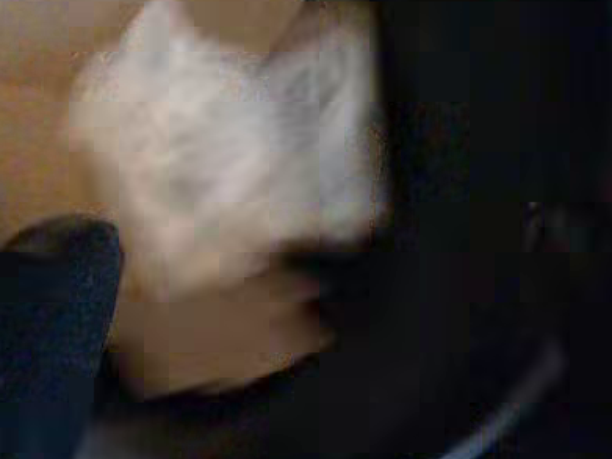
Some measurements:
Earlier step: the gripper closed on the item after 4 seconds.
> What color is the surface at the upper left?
The surface at the upper left is a tan or brown color.
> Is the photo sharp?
No, the photo is very blurry, with visible compression blocks.
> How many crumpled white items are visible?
Just one
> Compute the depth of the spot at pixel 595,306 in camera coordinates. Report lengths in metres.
0.084 m
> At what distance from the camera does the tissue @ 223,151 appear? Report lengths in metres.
0.349 m
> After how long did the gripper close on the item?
The gripper closed on the item after 4 seconds.
